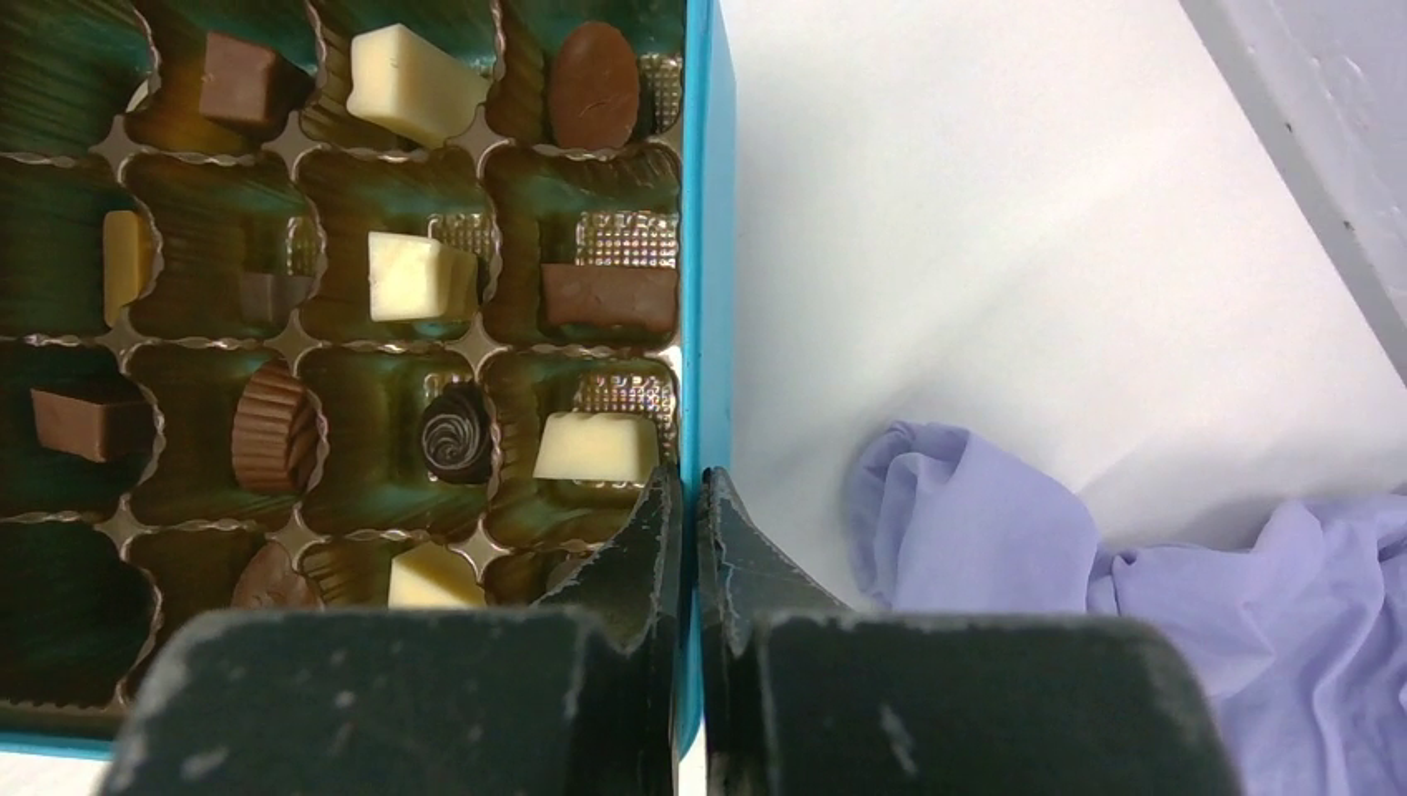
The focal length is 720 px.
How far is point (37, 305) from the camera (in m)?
0.173
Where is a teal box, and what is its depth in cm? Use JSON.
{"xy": [246, 206], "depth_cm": 18.9}
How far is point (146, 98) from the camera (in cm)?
17.1
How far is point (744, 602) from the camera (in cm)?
7.9
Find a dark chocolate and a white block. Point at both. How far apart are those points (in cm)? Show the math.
Dark chocolate: pixel (457, 443), depth ≈ 17.9 cm
White block: pixel (417, 92), depth ≈ 16.6 cm
Gap in the image plane ≈ 8.3 cm
Depth gap = 17.9 - 16.6 = 1.3 cm
Total distance = √(gap in the image plane² + depth gap²) = √(8.3² + 1.3²) = 8.4 cm
